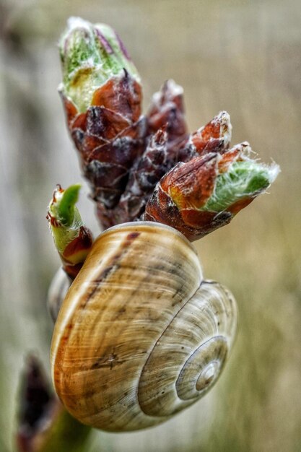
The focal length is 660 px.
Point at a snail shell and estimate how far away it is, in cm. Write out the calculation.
Pixel: (139, 330)
Opposite edges: (105, 428), (175, 230)
Size in pixels = sqrt((175 - 105)^2 + (428 - 230)^2) = 210 px
Physical size ≈ 1.6 cm
Distance from the camera = focal length * physical size / size in pixels = 660 * 1.6 / 210 = 5.0 cm
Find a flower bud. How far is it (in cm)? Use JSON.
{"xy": [209, 190], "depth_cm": 4.4}
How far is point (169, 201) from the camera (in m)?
0.047
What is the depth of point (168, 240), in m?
0.048
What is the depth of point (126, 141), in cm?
5.2
